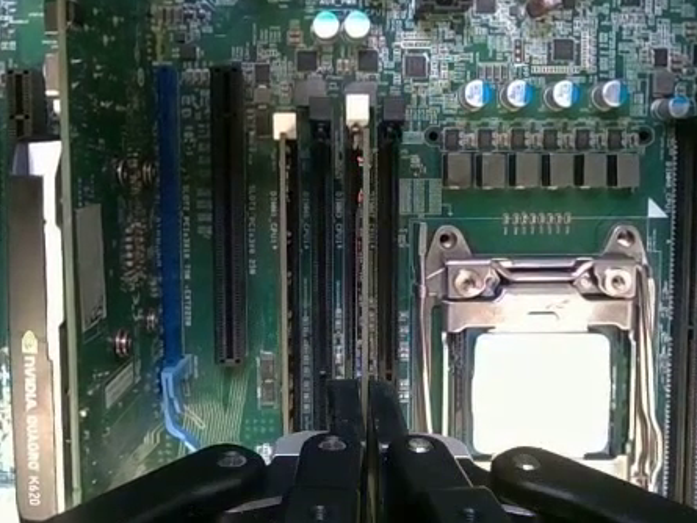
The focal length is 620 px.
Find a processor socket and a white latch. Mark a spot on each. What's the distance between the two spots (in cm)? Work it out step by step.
Processor socket: pixel (539, 376), depth: about 18.9 cm
White latch: pixel (357, 111), depth: about 17.3 cm
Offset across the image: about 9.7 cm
Depth offset = 18.9 - 17.3 = 1.6 cm
Straight-line distance = sqrt(offset across the image^2 + depth offset^2) = sqrt(9.7^2 + 1.6^2) = 9.8 cm
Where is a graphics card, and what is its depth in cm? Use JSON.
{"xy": [33, 345], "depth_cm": 12.4}
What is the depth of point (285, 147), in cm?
16.8
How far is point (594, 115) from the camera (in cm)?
19.1
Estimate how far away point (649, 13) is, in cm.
19.0
